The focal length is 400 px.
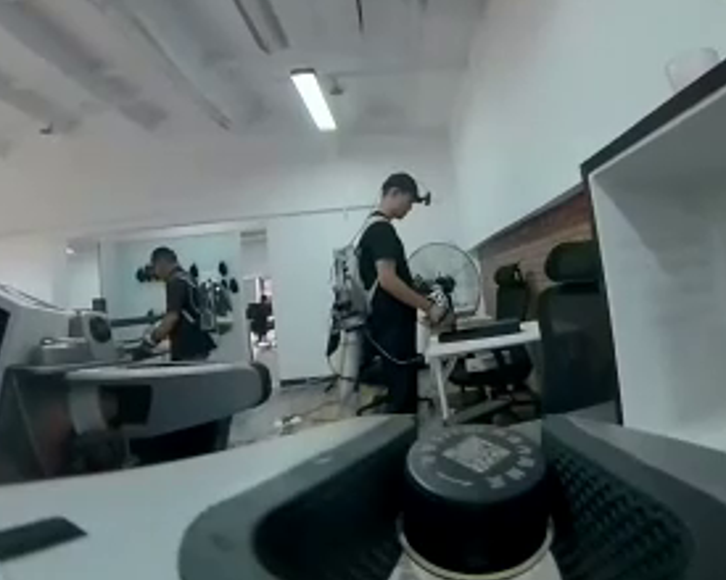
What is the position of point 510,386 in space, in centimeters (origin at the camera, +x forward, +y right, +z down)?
(287.6, 107.8, 76.1)

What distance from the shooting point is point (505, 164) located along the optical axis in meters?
2.73

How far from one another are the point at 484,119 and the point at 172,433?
11.539 feet

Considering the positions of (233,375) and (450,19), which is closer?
(233,375)

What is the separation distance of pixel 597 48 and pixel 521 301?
2.01 metres

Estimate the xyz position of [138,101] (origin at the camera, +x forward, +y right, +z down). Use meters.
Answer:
(4.575, -2.901, -2.171)

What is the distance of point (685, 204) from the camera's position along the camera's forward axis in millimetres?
475

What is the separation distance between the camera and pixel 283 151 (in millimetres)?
5478

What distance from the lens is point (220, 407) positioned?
0.705 feet

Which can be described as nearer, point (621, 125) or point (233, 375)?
point (233, 375)

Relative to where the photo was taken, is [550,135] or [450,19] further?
[450,19]

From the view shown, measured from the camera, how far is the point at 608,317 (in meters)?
0.51

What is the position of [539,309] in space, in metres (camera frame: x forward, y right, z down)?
(1.431, 0.667, 0.092)

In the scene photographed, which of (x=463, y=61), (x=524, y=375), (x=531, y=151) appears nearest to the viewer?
(x=531, y=151)

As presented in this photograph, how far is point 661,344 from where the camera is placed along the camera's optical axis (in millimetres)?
490

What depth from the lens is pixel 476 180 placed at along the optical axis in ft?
12.36

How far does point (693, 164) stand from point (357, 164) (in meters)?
5.11

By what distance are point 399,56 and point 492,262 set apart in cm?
229.5

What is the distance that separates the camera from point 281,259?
5539mm

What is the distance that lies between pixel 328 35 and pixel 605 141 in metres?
2.24

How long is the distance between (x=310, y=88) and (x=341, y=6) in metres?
1.44

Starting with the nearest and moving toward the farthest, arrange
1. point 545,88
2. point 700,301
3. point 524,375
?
point 700,301
point 545,88
point 524,375

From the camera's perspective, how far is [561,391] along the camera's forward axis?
130.5cm
